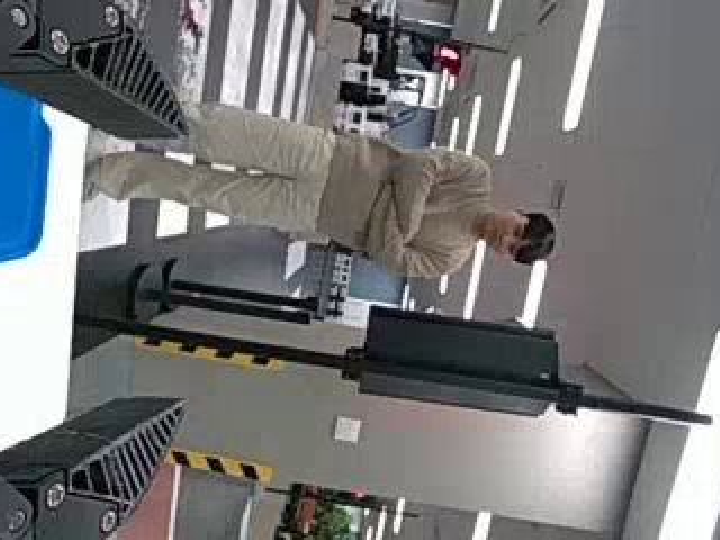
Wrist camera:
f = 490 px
Measured point to point, the ceiling near (x=660, y=203) and the spot at pixel (x=631, y=59) are 1.19 m apart.
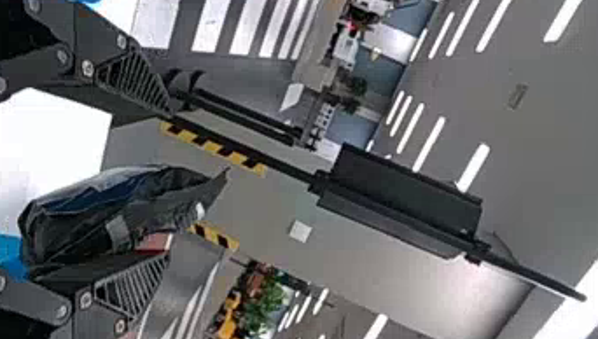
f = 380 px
Measured point to point, the spot at pixel (x=273, y=62) and the spot at pixel (x=431, y=205) are 3.23 m apart.
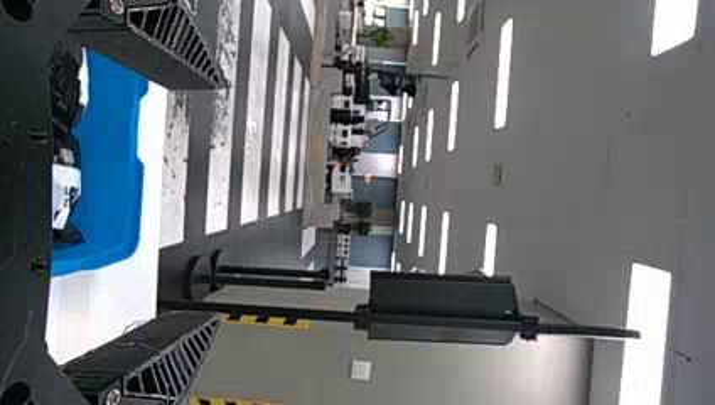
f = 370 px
Measured point to point, the spot at pixel (x=410, y=61) and the bin wall near (x=125, y=186) are 10.42 m apart.
